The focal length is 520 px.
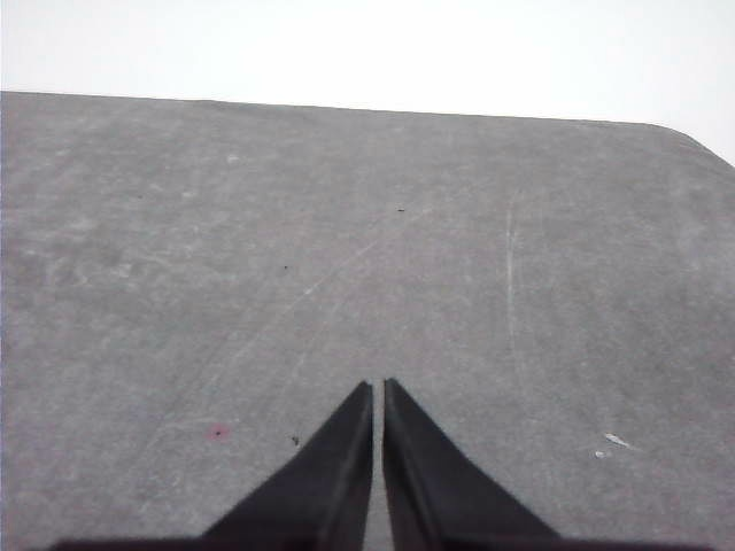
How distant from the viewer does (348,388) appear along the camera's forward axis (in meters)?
0.28

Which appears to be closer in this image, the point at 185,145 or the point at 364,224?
the point at 364,224

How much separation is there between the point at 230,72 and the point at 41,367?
49.5 cm

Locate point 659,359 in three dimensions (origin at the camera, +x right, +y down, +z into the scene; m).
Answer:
(0.166, 0.051, 0.307)

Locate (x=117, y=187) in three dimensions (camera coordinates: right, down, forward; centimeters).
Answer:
(-22.7, -7.6, 45.7)

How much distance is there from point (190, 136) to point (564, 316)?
442 mm

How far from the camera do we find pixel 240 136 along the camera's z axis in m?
0.58

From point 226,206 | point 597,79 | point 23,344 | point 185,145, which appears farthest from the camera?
point 597,79

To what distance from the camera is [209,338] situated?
0.30 metres

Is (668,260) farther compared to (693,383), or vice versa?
(668,260)

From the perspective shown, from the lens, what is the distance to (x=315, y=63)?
65.9 centimetres

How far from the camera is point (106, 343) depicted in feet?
0.97

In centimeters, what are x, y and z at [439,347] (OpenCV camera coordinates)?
(3.7, 4.3, 30.7)

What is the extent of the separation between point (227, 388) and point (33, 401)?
0.09 metres

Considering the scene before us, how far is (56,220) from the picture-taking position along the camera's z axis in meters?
0.41

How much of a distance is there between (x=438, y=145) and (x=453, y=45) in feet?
0.49

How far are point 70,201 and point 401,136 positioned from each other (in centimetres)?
34.9

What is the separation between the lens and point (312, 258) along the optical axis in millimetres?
380

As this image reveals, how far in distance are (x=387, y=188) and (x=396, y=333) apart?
0.21 metres

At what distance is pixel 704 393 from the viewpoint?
28.6cm

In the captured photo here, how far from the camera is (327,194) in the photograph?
1.542 ft

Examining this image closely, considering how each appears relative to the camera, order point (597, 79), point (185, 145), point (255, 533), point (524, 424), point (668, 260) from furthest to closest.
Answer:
point (597, 79) > point (185, 145) > point (668, 260) > point (524, 424) > point (255, 533)

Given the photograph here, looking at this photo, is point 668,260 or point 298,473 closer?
point 298,473
